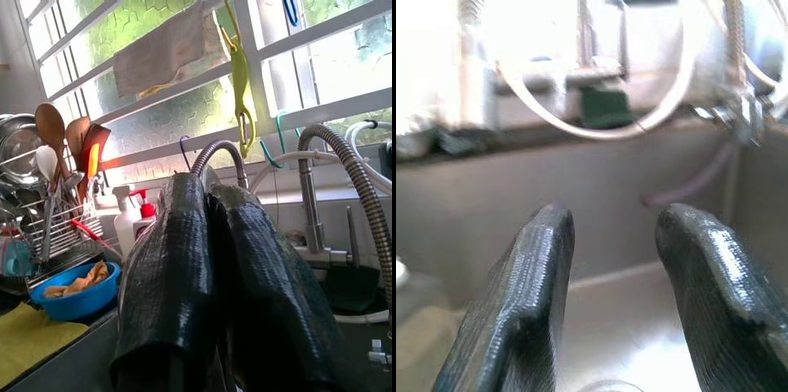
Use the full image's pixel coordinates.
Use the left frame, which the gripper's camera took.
Give me the depth of the surface at <74, 45>.
=> 81.5 cm
Of the two, the surface at <84, 246> and the surface at <157, 62>, which is closest to the camera?
=> the surface at <157, 62>
Order the surface at <38, 13> and the surface at <135, 254> by distance to the camera: which is closest?
=> the surface at <135, 254>
What's nearer the camera in this picture, the surface at <9, 62> or the surface at <317, 117>?
=> the surface at <317, 117>
Measure the surface at <135, 254> to the surface at <157, 62>, straight line.
=> 60.8 cm
